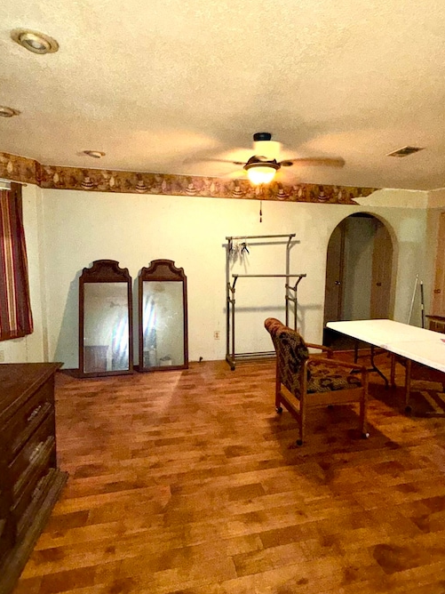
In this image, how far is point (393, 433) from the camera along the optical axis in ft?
8.99

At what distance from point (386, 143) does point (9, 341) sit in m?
4.08

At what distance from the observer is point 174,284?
425 centimetres

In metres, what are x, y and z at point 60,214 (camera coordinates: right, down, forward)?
(-1.89, -0.97, 3.96)

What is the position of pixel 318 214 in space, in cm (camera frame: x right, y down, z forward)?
(135, -116, 464)

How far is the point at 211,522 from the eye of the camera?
73.8 inches

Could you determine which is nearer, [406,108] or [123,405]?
[406,108]

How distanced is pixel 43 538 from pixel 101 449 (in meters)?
0.79

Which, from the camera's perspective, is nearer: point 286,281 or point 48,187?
point 48,187

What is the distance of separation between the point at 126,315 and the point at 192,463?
85.7 inches

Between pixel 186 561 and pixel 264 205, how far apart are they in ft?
12.7

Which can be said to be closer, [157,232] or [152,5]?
[152,5]

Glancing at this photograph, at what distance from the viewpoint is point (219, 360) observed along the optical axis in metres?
4.60

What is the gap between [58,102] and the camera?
2163 millimetres

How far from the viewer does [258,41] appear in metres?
1.48

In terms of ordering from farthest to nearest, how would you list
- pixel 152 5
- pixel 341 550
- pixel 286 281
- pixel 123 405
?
pixel 286 281 > pixel 123 405 > pixel 341 550 > pixel 152 5

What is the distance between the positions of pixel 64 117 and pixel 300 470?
300 cm

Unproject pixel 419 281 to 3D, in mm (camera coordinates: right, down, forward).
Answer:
(3080, -248, 5127)

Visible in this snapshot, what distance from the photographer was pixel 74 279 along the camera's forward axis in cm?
408

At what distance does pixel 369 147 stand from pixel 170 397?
9.93 ft

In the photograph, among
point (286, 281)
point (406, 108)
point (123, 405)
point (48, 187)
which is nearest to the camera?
point (406, 108)

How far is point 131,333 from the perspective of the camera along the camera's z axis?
4.12 m

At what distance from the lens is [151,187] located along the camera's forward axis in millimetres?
4098
